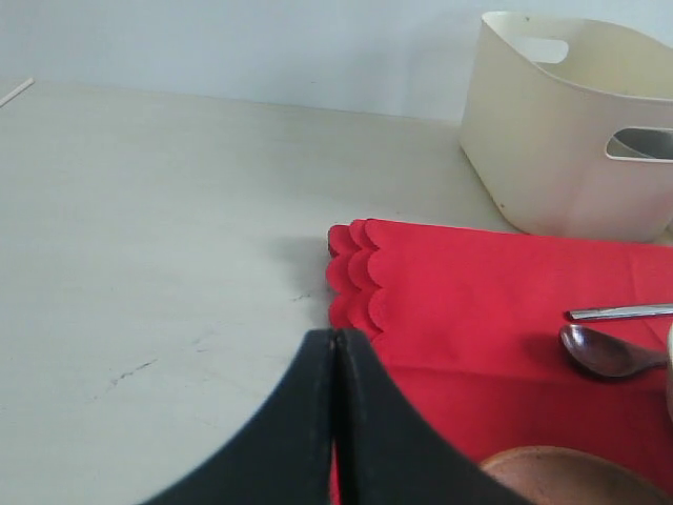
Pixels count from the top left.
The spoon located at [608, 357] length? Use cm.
5.9 cm.
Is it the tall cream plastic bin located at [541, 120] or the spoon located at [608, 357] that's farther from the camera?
The tall cream plastic bin.
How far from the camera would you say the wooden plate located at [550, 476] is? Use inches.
About 10.9 in.
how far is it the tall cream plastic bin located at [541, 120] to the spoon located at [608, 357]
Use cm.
Around 19.1 cm, point to point.
